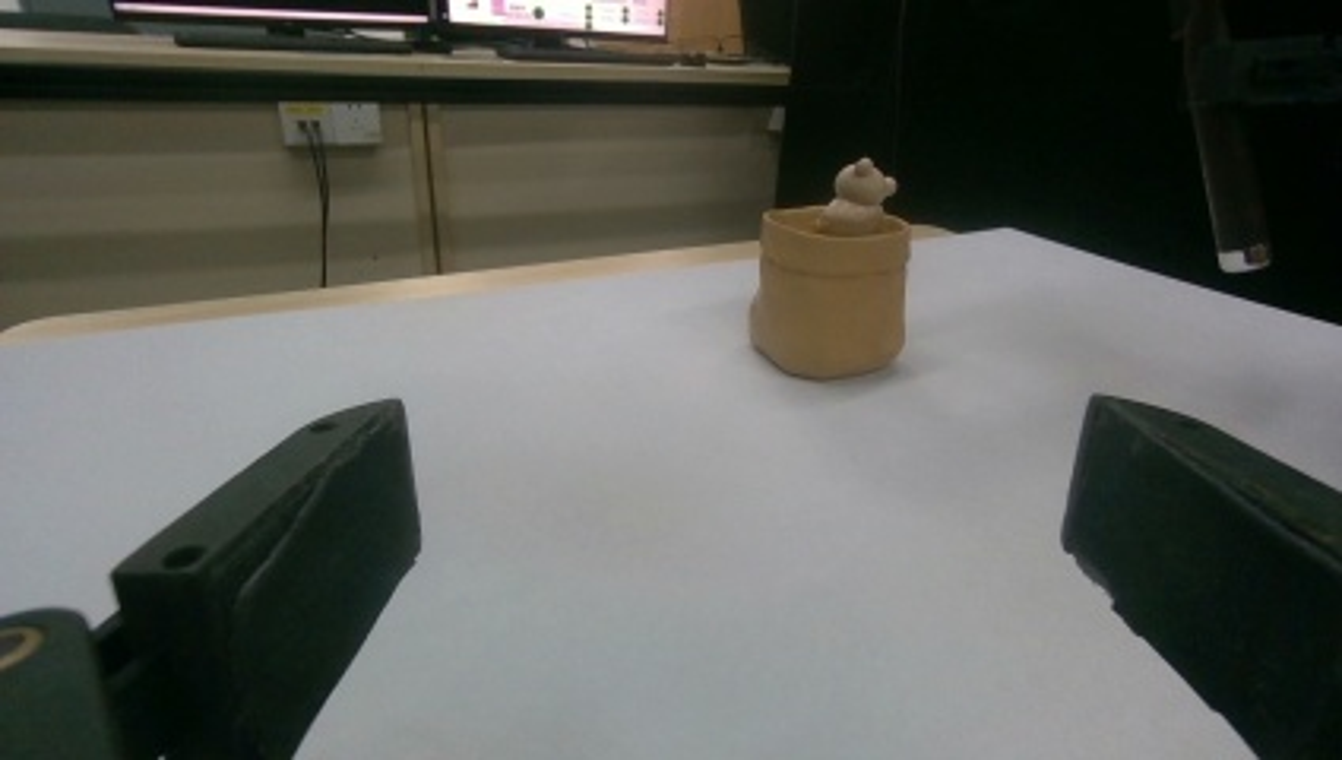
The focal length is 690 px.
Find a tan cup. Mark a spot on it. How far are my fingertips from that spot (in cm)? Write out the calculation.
Where the fingertips would meet: at (734, 419), depth ≈ 11.2 cm
Tan cup: at (827, 308), depth ≈ 34.0 cm
Ahead = object depth - fingertip depth = 34.0 - 11.2 = 22.8 cm
Right of the fingertips ≈ 6.8 cm
Down from the fingertips ≈ -4.1 cm
Straight-line distance = √(ahead² + right² + down²) = √(22.8² + 6.8² + (-4.1)²) = 24.1 cm
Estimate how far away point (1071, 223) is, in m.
0.971
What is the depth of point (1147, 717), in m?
0.188
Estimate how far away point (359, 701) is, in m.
0.178
